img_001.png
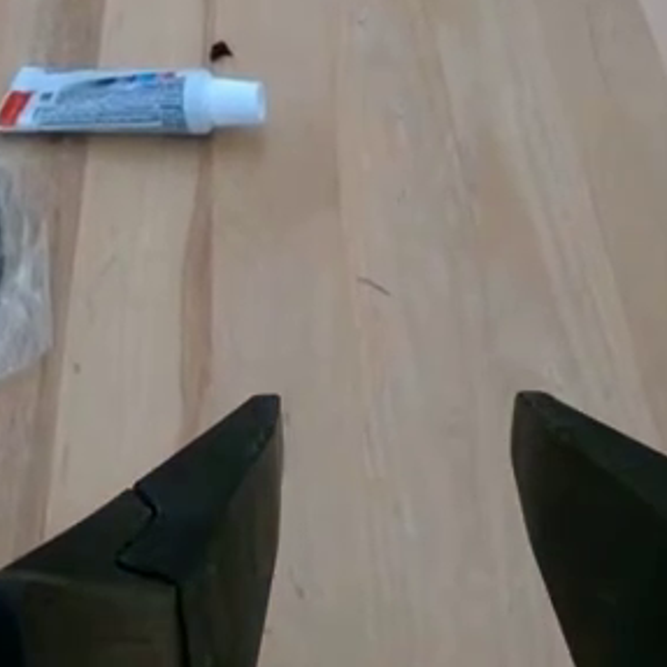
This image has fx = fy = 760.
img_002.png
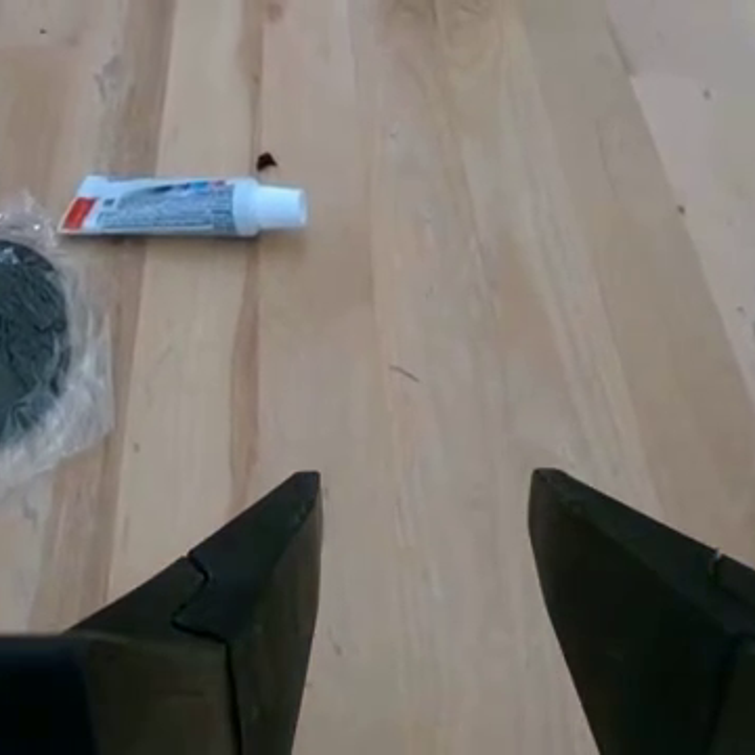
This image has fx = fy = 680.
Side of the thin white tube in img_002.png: left.
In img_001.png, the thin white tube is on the left.
